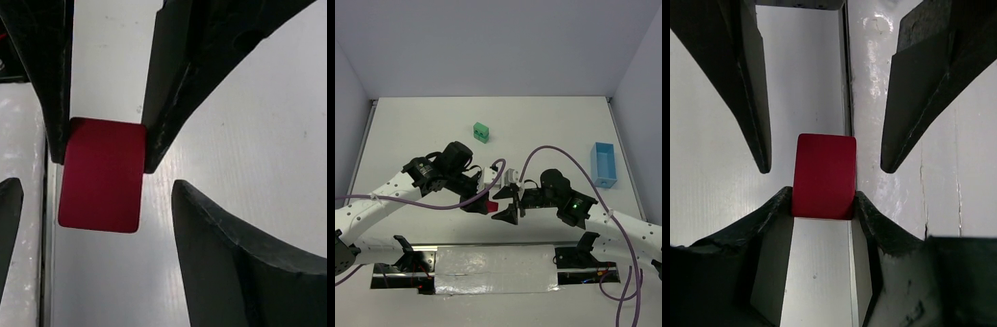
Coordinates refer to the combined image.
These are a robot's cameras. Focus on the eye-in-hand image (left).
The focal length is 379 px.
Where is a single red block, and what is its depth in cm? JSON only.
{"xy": [101, 173], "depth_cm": 13.8}
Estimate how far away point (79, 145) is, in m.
0.14
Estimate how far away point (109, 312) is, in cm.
30.0
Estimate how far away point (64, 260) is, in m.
0.32
